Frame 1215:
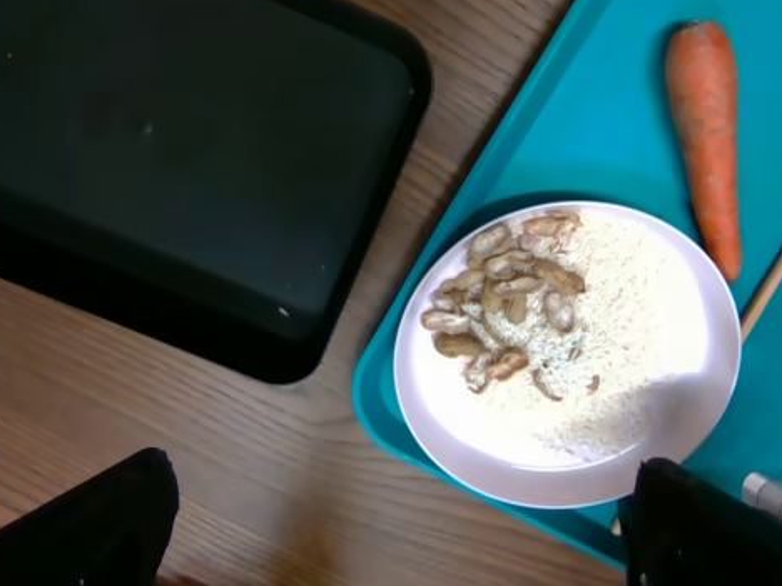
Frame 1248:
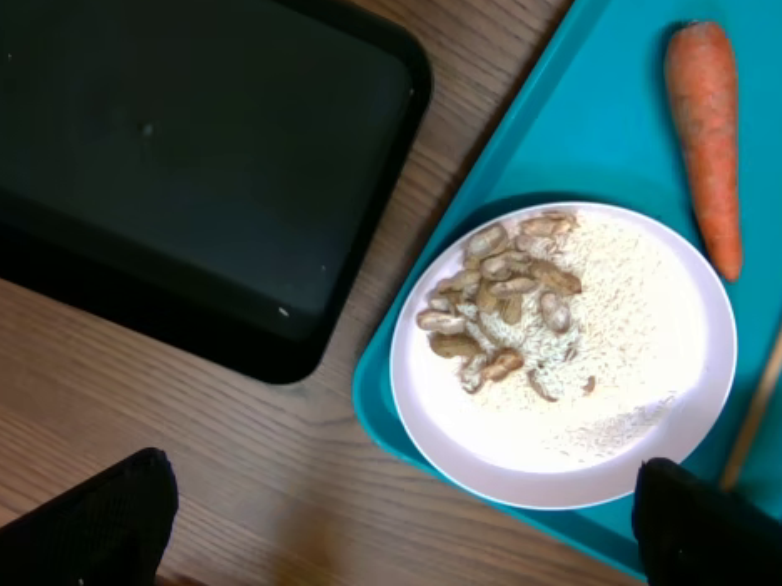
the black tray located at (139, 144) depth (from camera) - 28.7 cm
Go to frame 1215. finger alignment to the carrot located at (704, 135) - Right 13.9 cm, up 2.5 cm
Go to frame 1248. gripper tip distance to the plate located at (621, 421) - 26.1 cm
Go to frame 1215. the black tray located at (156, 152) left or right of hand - Left
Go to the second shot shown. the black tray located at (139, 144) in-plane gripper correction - Left 14.1 cm, up 1.4 cm
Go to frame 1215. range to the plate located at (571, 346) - 29.5 cm
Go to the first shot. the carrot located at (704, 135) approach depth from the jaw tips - 18.5 cm
